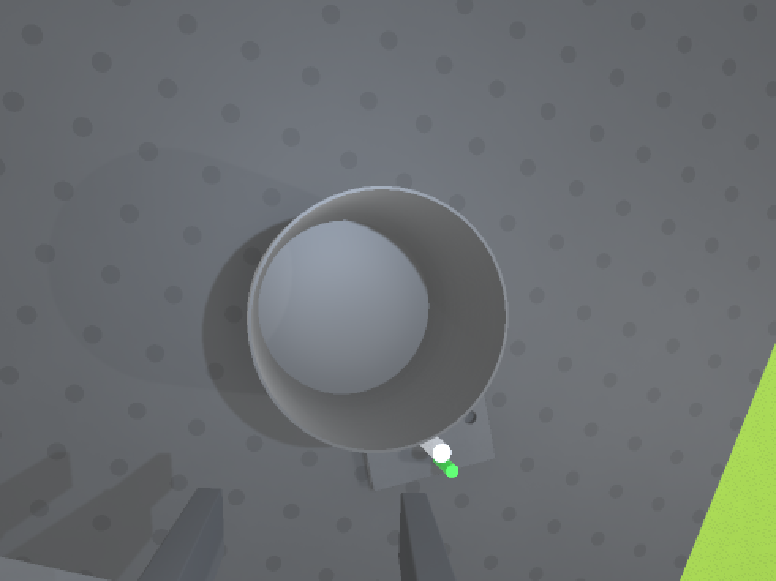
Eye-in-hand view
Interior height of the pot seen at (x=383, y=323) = 133 millimetres
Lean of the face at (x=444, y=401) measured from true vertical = 1°
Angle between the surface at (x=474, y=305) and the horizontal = 88°
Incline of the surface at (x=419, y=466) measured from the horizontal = 0°
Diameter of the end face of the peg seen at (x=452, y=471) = 11 millimetres
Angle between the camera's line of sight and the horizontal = 75°
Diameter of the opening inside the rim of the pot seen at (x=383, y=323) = 173 millimetres
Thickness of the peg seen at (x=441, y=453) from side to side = 16 millimetres
